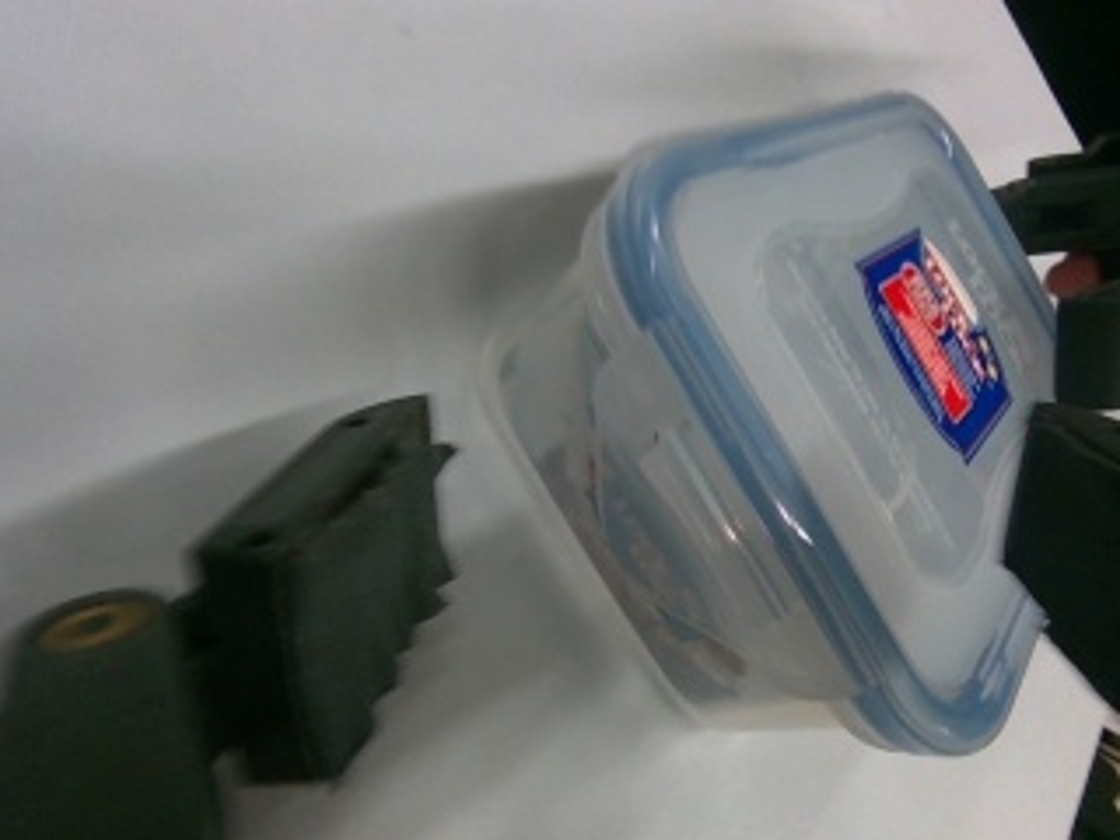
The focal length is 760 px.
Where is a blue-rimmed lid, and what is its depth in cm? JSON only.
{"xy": [827, 288], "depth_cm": 10.7}
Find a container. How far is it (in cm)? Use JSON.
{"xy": [771, 379], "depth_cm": 8.9}
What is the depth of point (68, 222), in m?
0.097
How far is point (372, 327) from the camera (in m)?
0.121
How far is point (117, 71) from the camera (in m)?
0.108
